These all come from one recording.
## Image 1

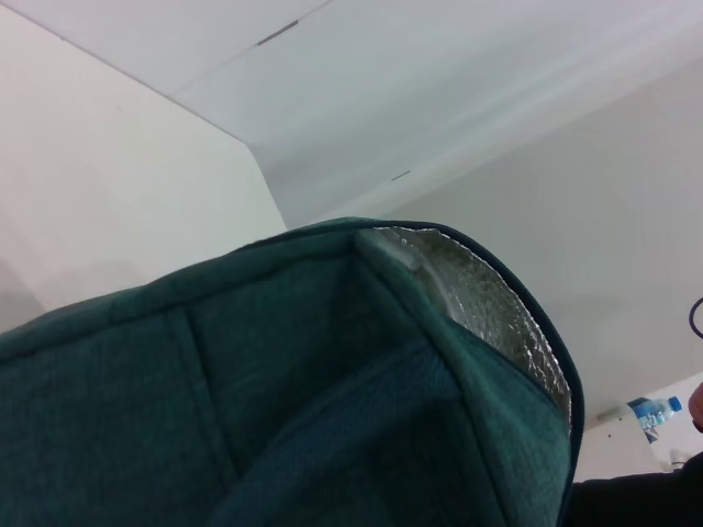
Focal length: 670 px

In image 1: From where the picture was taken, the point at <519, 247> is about 149 cm away.
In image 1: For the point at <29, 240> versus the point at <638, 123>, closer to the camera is the point at <29, 240>.
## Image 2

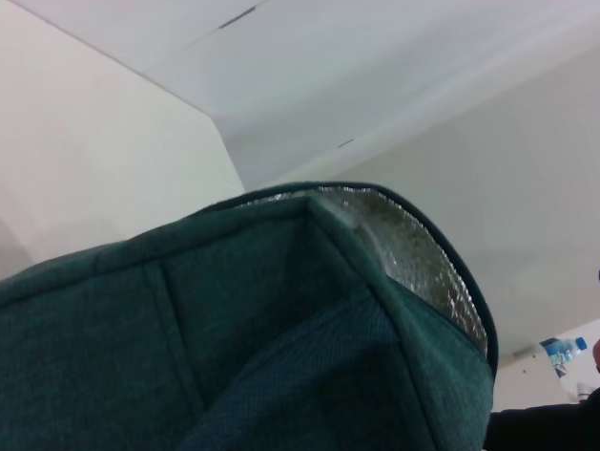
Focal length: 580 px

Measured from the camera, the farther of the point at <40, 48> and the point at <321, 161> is the point at <321, 161>.
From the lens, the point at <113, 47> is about 56 cm away.
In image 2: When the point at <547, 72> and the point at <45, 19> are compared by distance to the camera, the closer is the point at <45, 19>.
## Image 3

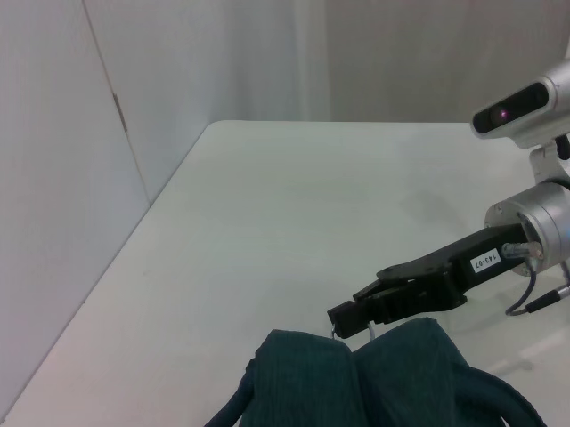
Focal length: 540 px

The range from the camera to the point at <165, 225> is 62 cm.
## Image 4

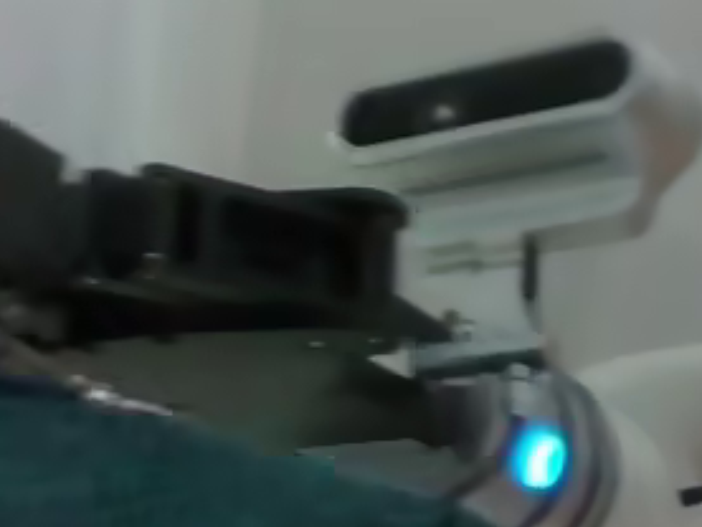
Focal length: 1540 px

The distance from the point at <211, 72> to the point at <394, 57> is 21 cm.
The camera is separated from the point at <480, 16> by 155 cm.
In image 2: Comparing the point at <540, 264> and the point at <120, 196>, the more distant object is the point at <540, 264>.
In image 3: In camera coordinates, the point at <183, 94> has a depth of 70 cm.
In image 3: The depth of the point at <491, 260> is 39 cm.
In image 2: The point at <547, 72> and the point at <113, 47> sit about 118 cm from each other.
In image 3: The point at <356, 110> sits 141 cm from the camera.
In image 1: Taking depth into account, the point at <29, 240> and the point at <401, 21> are 45 cm apart.
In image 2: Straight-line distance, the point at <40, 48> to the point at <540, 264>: 132 cm.
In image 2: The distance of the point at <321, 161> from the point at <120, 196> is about 89 cm.
